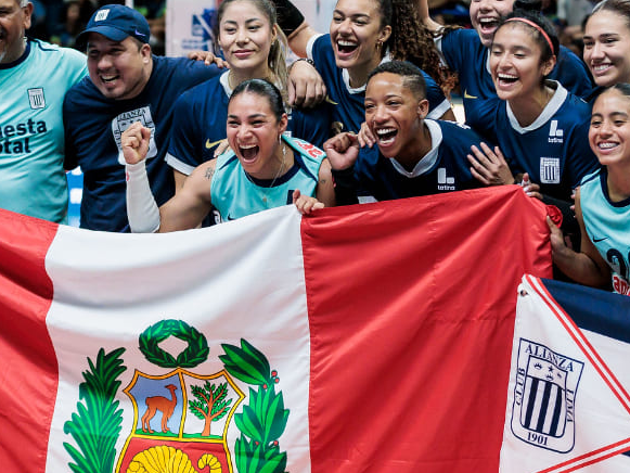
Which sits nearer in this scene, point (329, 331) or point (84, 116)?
point (329, 331)

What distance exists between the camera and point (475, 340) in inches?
177

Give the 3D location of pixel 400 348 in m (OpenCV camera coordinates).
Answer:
(0.28, 0.37, 4.57)

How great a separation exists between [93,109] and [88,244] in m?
0.78

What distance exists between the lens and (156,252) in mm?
4839

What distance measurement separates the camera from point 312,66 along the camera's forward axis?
17.6ft

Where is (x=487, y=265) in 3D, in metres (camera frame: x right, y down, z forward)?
(0.56, 0.09, 4.49)

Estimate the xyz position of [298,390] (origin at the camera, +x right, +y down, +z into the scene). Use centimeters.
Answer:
(-5, 51, 469)

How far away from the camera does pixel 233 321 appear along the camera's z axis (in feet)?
15.6

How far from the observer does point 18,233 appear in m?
5.03

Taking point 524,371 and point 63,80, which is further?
point 63,80

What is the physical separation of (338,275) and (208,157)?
0.94 meters

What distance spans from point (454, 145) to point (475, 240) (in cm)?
42

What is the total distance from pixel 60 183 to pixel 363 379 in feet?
5.57

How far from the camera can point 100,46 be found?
17.6 feet

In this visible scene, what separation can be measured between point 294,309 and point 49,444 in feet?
3.34

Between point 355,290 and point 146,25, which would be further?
point 146,25

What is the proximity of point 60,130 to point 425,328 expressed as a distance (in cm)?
186

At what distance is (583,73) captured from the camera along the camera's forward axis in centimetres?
545

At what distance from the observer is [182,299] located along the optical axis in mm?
4821

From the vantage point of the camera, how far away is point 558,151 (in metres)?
4.76
